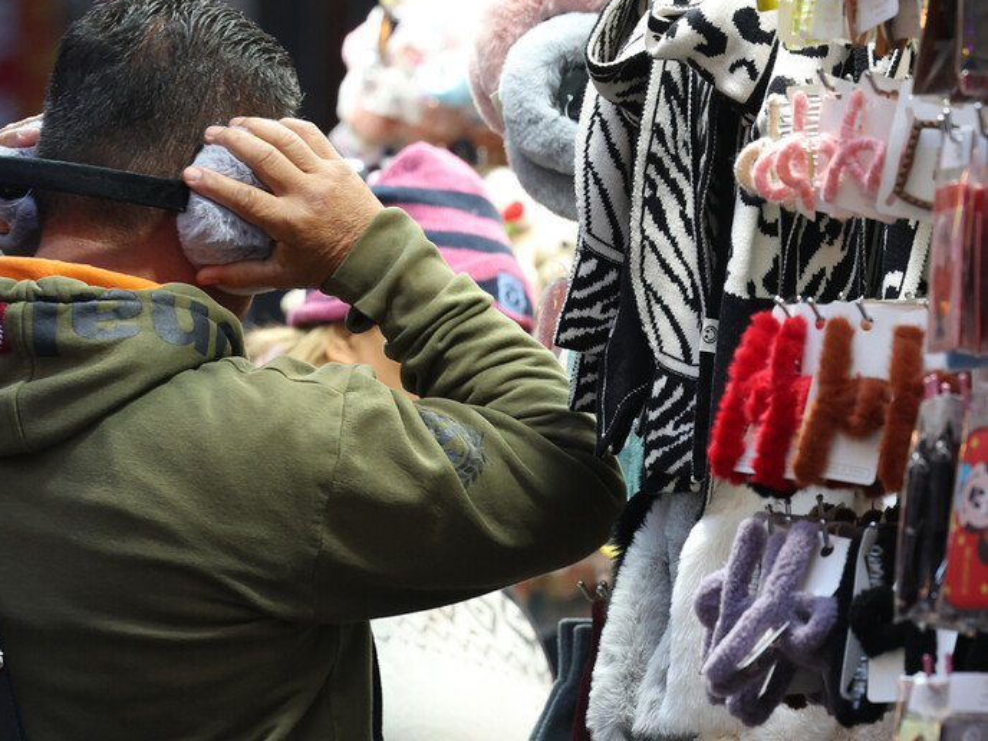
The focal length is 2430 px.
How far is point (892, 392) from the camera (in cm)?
135.9
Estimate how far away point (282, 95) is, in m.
1.72
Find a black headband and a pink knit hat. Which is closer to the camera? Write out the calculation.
Black headband: pixel (81, 181), depth ≈ 164.1 cm
Pink knit hat: pixel (445, 227), depth ≈ 243.5 cm
Depths: 164.1 < 243.5
Closer to the camera: black headband
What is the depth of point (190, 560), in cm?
159.8
